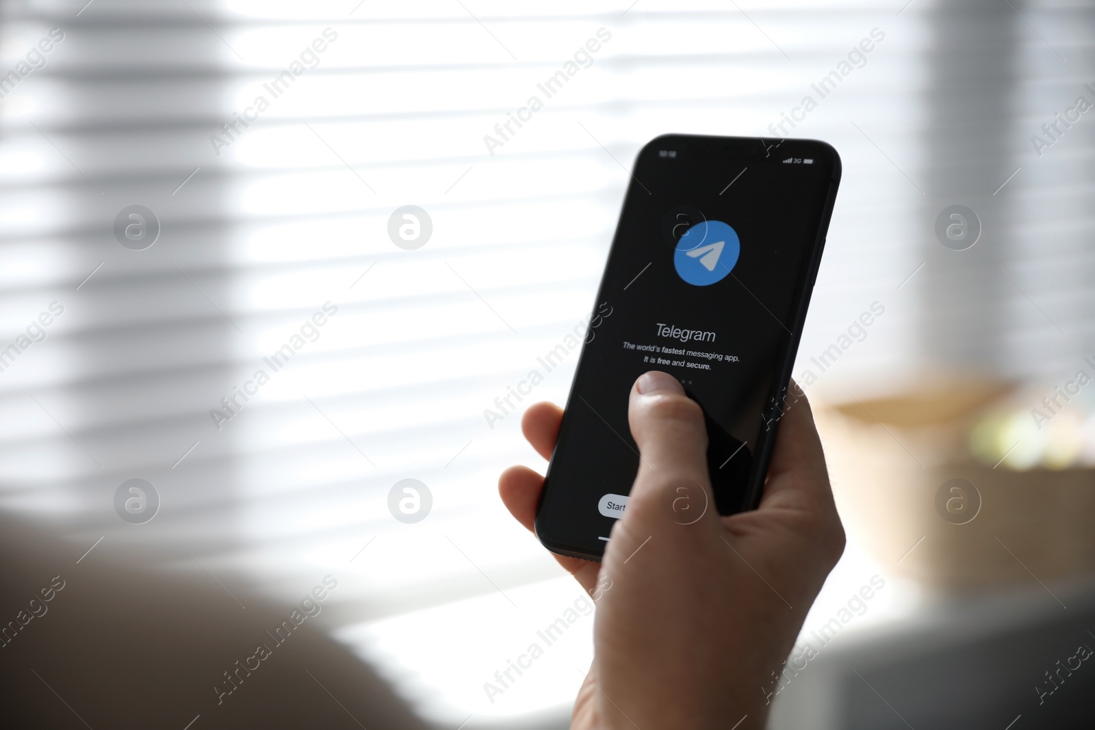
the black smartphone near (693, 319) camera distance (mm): 373
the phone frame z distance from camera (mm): 358
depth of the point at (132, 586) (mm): 446
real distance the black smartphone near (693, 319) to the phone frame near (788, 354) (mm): 34
